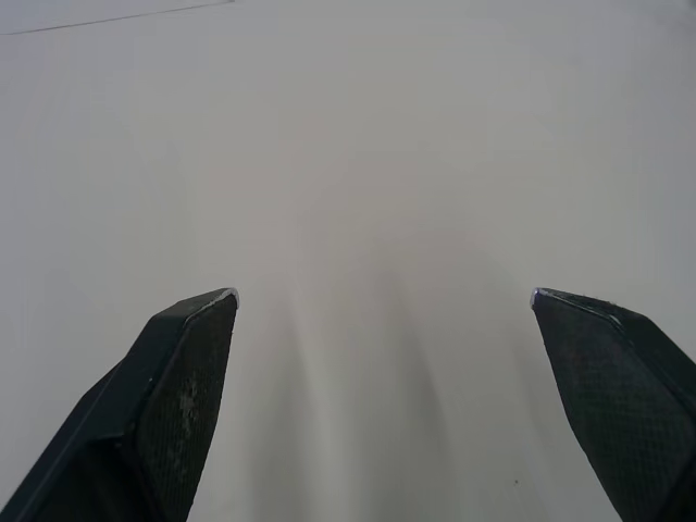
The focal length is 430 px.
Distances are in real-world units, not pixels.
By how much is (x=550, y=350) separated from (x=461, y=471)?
0.051 metres

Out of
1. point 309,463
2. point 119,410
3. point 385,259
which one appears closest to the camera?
point 119,410

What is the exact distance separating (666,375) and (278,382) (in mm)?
103

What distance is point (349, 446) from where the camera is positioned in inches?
4.97

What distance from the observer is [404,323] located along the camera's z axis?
0.478ft

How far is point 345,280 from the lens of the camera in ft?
0.506

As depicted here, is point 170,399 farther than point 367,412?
No

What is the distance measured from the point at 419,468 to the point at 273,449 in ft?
0.138

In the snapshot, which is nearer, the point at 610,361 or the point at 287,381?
the point at 610,361

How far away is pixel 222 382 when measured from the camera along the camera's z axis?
0.287 feet

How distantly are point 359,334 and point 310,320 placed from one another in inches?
0.68

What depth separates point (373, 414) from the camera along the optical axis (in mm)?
131

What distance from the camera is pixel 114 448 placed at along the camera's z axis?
5.4 cm

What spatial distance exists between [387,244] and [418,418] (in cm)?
6.2

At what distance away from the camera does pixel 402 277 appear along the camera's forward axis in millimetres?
154

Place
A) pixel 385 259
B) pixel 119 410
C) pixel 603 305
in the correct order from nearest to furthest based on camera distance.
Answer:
1. pixel 119 410
2. pixel 603 305
3. pixel 385 259

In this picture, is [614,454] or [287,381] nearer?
[614,454]

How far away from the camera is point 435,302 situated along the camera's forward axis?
0.488 ft

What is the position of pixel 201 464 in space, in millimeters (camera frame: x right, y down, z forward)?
(-25, 36, 74)

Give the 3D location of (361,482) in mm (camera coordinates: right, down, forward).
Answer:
(4, 64, 121)

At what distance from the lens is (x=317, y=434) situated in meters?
0.128

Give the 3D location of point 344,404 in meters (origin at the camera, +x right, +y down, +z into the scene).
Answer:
(-0.001, 0.046, 0.133)
